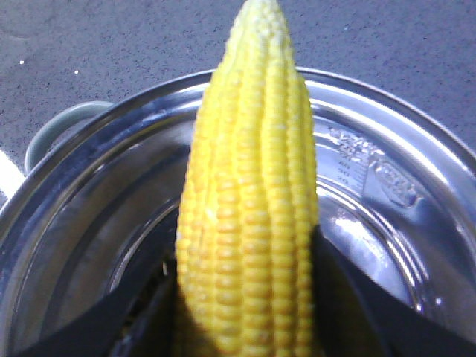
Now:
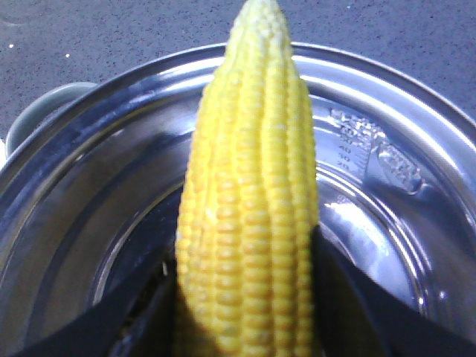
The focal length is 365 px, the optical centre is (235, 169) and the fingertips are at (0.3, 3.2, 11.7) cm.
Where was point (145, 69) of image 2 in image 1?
[157, 90]
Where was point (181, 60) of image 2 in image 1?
[190, 82]
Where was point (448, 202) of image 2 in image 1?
[442, 215]
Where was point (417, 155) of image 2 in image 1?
[411, 172]
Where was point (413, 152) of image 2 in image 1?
[407, 169]
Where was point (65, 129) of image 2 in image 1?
[82, 145]
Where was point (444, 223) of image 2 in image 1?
[439, 236]
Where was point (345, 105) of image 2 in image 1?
[343, 125]
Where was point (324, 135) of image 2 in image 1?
[324, 151]
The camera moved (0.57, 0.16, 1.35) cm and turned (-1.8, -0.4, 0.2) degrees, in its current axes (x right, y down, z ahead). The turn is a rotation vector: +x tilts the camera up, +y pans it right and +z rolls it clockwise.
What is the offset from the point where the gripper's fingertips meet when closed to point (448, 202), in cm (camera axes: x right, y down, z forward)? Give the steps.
Match in image 1: (442, 215)
Lens distortion: small
Without the rotation = (442, 215) rotated by (1.8, 0.4, -0.2) degrees = (445, 203)
Disparity in x = 445 - 448 = -3 px, too small to triangulate
Depth: about 15.0 cm
Right of the camera: about 8.6 cm
Down from the camera: about 1.3 cm
From the fingertips = (right, down, depth) - fingertips = (8.6, 1.3, 15.0) - (0.3, 3.2, 11.7) = (8.3, -1.9, 3.3) cm
Is that point where the fingertips would close? no
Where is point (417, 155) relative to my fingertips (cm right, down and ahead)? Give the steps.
Match in image 1: (411, 172)
Lens distortion: small
Without the rotation = (411, 172) rotated by (1.8, 0.4, -0.2) degrees = (414, 160)
Disparity in y = 160 - 155 = 5 px, too small to triangulate
Depth: about 15.8 cm
Right of the camera = (x - centre x) * depth / focal length = (417 - 235) * 15.8 / 365 = 7.9 cm
Down from the camera = (y - centre y) * depth / focal length = (155 - 169) * 15.8 / 365 = -0.6 cm
From the fingertips = (right, down, depth) - fingertips = (7.9, -0.6, 15.8) - (0.3, 3.2, 11.7) = (7.6, -3.8, 4.1) cm
Is that point where the fingertips would close? no
